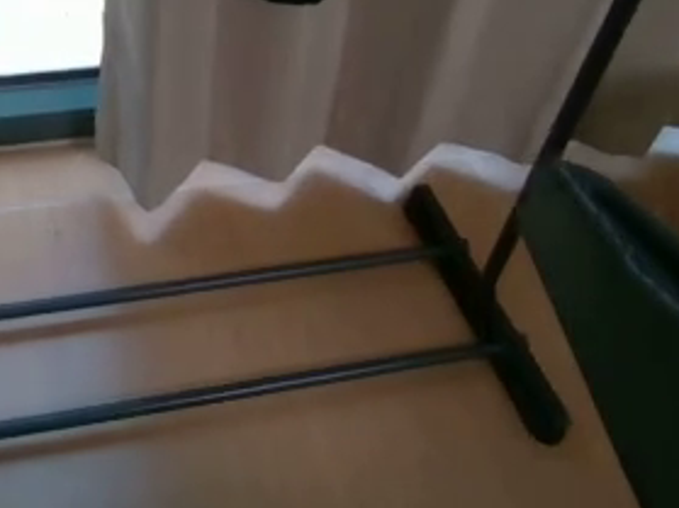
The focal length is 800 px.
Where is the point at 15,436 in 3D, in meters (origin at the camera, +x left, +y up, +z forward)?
(0.377, -0.216, 0.879)

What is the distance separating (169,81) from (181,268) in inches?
11.17

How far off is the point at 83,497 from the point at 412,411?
421mm

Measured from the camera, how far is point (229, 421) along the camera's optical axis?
968 millimetres

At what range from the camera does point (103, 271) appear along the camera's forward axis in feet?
3.62

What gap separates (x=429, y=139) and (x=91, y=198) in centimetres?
52.9

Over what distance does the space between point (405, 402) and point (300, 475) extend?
18.3 cm

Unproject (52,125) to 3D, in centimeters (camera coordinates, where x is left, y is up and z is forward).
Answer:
(46.4, 21.0, 121.4)

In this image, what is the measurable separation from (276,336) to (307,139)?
27.7 cm

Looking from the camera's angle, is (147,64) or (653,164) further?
(653,164)

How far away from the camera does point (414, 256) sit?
1226 millimetres

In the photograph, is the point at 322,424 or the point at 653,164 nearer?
the point at 322,424

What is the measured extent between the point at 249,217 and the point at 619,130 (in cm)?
55.0

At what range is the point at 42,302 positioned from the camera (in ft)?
3.35

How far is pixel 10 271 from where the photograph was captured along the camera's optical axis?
1064mm

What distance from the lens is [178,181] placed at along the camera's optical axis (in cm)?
111.5

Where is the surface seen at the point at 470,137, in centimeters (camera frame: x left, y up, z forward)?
(-18.1, 16.9, 118.1)

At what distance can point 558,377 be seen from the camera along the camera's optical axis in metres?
1.14

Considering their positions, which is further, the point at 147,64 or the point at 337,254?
the point at 337,254

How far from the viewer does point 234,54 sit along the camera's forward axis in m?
1.01

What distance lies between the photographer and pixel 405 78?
1103 millimetres
